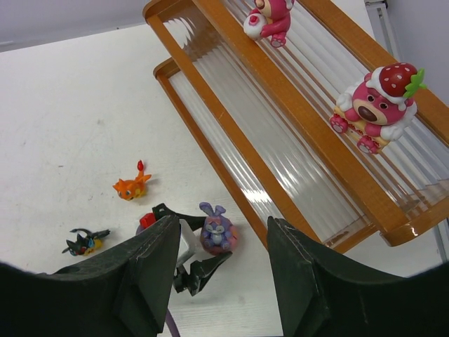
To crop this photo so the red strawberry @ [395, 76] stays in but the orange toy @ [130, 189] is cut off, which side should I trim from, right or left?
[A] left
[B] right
[A]

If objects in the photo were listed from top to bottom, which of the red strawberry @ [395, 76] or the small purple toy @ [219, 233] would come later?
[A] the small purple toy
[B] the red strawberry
[A]

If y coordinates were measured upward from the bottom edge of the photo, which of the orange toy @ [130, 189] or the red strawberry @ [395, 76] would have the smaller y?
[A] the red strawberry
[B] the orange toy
[B]

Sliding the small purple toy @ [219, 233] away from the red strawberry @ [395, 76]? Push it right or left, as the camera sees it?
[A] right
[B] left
[B]

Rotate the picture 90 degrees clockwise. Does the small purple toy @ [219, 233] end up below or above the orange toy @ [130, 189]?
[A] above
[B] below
[B]

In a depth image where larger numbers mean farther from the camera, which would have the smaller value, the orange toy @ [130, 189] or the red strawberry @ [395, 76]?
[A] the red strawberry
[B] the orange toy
[A]

